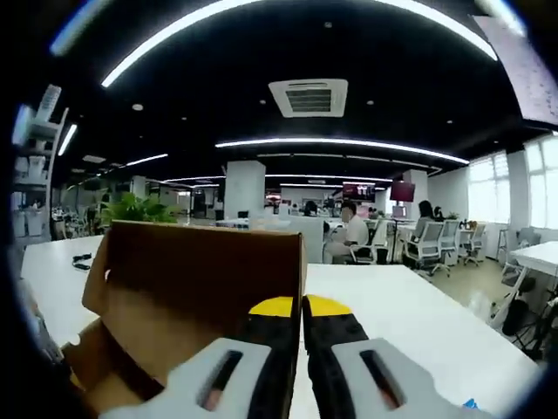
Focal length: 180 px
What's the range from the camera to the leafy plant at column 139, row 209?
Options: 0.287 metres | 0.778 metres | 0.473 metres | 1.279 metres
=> 0.473 metres
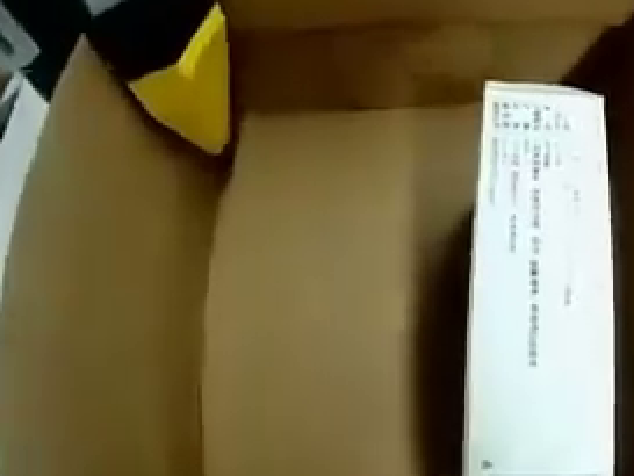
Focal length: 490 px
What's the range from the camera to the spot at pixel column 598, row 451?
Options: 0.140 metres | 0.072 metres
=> 0.072 metres
